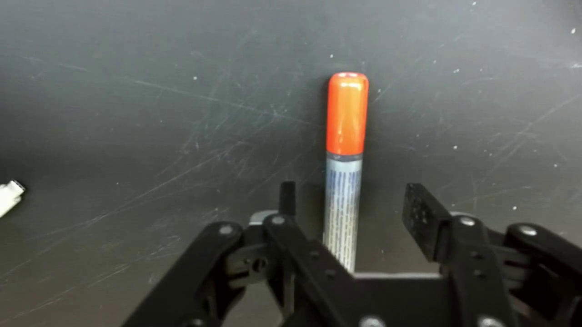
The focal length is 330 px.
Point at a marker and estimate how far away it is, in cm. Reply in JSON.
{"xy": [343, 171], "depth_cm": 16.1}
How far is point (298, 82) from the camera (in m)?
0.161
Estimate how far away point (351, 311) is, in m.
0.073
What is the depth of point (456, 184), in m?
0.185
